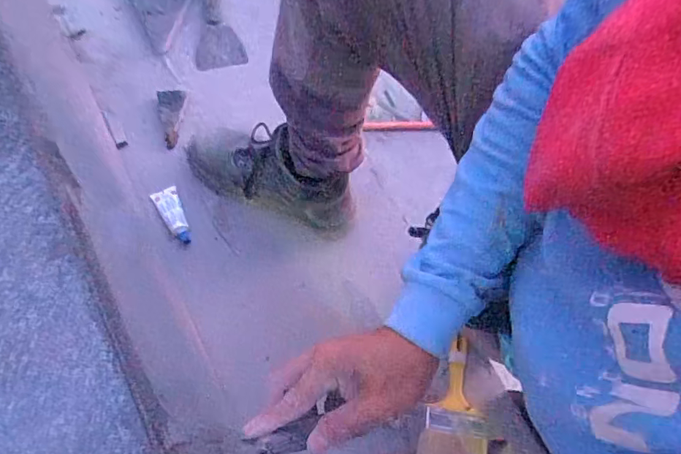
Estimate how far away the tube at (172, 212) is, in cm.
83.9
